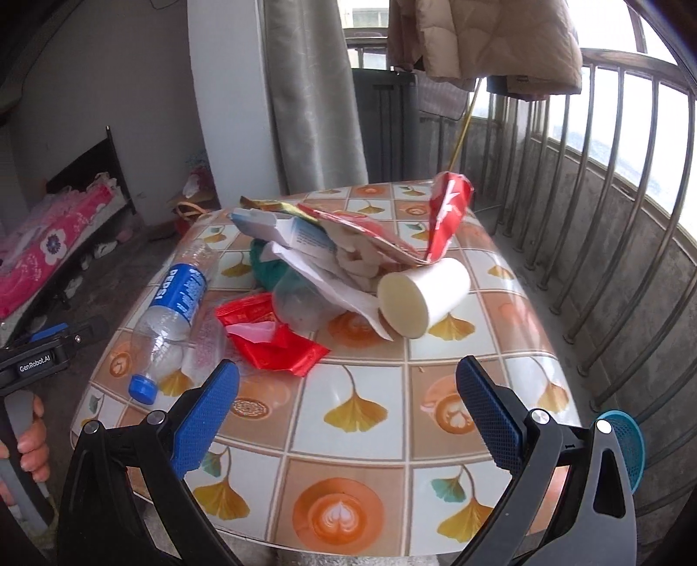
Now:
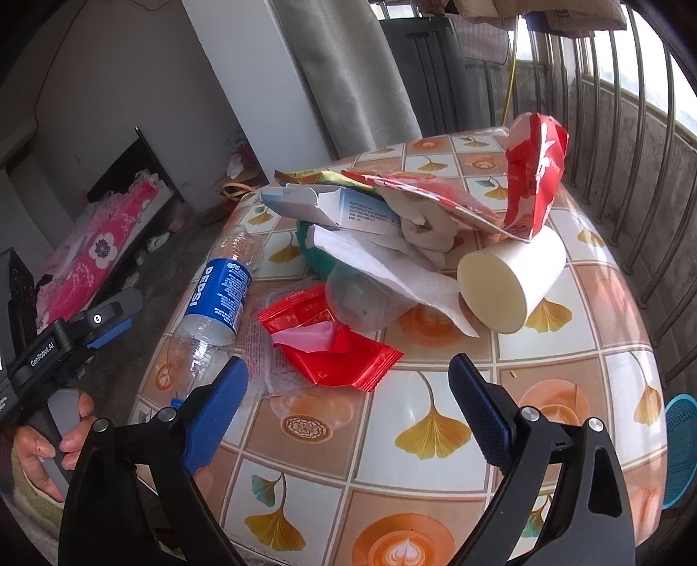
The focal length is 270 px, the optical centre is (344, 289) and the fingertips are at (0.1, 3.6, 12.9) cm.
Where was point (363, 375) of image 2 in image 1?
[298, 364]
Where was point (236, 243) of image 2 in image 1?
[196, 254]
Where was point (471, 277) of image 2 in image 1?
[387, 294]
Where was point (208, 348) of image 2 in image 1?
[164, 342]
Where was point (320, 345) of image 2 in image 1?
[265, 338]
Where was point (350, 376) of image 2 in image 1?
[287, 365]
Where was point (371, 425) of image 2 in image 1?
[303, 405]
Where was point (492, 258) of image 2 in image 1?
[404, 279]
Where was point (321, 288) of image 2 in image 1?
[268, 296]
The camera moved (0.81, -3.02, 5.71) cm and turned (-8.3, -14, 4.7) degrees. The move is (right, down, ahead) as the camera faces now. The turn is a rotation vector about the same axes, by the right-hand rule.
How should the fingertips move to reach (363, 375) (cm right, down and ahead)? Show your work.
Same point in image 1: (298, 364)
Lens distortion: small
With the camera's turn undone = (298, 364) rotated by (8.3, 14, -4.7) degrees = (369, 323)
Parallax in y = 323 - 375 = -52 px
Pixels from centre = 323 - 289 = 34 px
Depth = (focal length * move down - pixels from centre * move ahead) / parallax = (270 * (-3.02) - 34 * 5.71) / (-52) = (-815.4 - 194.14) / (-52) = -1009.54 / (-52) = 19.4 cm
Right of the camera ≈ 1.4 cm
Down from the camera ≈ 6.5 cm
From the fingertips = (right, down, depth) - fingertips = (1.4, 6.5, 19.4) - (0.1, 3.6, 12.9) = (1.3, 2.9, 6.5) cm
Between the fingers? no
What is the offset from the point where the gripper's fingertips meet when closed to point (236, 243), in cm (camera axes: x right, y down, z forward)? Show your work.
Same point in image 1: (196, 254)
Lens distortion: too large to triangulate
Estimated depth ≈ 29.8 cm
Right of the camera ≈ -12.9 cm
Down from the camera ≈ -5.5 cm
From the fingertips = (right, down, depth) - fingertips = (-12.9, -5.5, 29.8) - (0.1, 3.6, 12.9) = (-13.0, -9.1, 16.9) cm
Between the fingers? no
